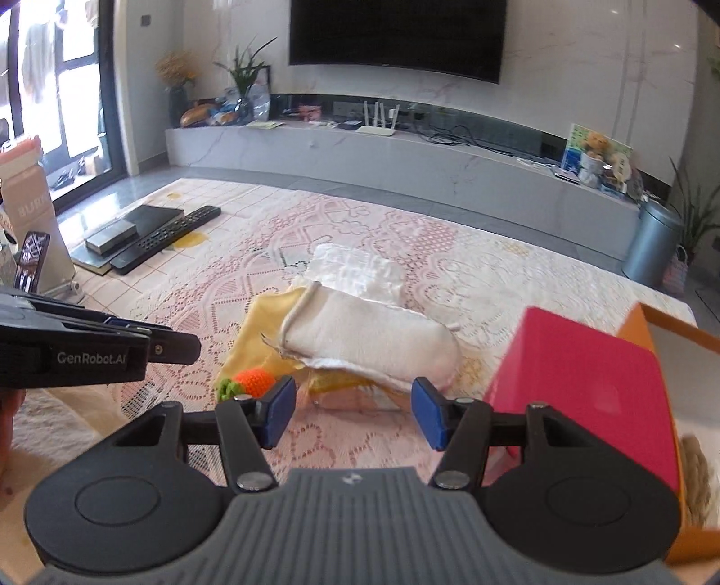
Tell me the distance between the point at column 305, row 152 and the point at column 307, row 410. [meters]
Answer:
1.787m
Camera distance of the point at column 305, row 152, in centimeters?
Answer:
176.9cm
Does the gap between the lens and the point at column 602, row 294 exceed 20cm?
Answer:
yes
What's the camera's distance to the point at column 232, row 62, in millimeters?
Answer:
1755mm
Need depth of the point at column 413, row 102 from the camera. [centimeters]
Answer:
161.8cm
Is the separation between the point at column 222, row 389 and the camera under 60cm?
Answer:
yes
